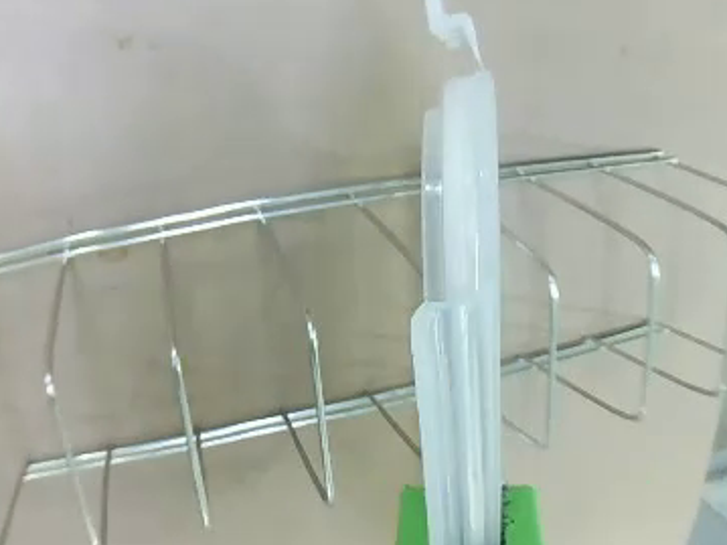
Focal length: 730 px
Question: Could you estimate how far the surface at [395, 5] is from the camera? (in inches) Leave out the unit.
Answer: 10.6

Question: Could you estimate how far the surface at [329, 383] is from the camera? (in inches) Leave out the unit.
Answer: 12.1

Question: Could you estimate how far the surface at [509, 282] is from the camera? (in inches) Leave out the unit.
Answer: 12.4

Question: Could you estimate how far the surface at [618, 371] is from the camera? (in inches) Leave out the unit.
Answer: 13.6

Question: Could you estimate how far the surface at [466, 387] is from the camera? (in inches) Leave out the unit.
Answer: 4.6

